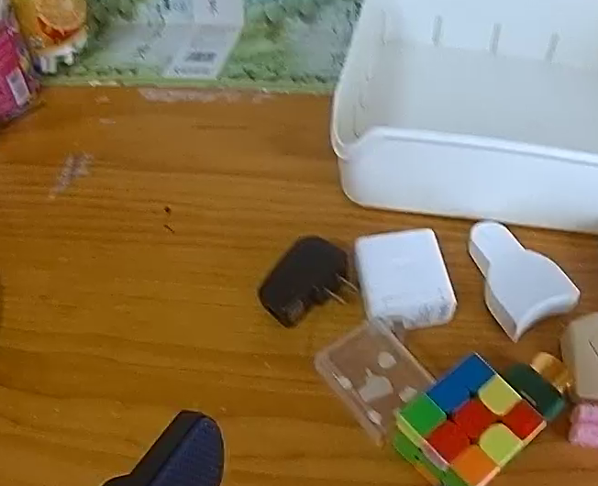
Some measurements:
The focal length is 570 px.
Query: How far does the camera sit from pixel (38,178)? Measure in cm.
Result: 46.5
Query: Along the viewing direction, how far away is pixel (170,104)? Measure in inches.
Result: 19.9
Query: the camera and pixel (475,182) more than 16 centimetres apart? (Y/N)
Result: Y.
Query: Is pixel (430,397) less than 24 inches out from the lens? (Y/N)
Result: Y.
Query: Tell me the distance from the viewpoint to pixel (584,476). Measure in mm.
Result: 280
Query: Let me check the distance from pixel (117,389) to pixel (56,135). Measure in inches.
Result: 10.7
